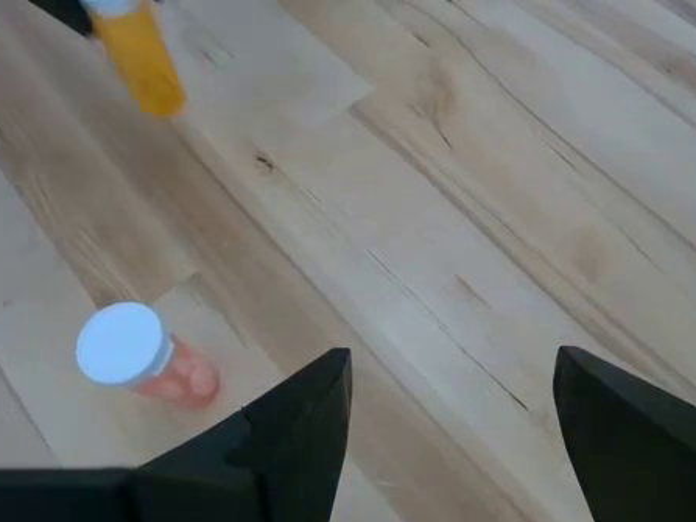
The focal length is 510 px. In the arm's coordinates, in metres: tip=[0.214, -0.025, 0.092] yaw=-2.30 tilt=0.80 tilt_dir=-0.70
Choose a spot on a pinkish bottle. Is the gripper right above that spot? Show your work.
Pinkish bottle: pixel (137, 357)
Where the gripper would land: (440, 440)
Error right in the picture ≈ -0.094 m
Error up in the picture ≈ 0.015 m
Picture right, in the arm's axes = (cos(yaw), sin(yaw)) = (cos(-2.30), sin(-2.30)) = (-0.666, -0.746)
Picture up, in the arm's axes = (-sin(yaw), cos(yaw)) = (0.746, -0.666)
Move = error right × picture right + error up × picture up = -0.094 × (-0.666, -0.746) + 0.015 × (0.746, -0.666) = (0.074, 0.060) m
Target = tip + move = (0.214, -0.025) + (0.074, 0.060) = (0.288, 0.035) m
Distance to move = √(0.074² + 0.060²) = 0.095 m
Lined up (within 0.02 m)? 0.095 ≥ 0.02, so no
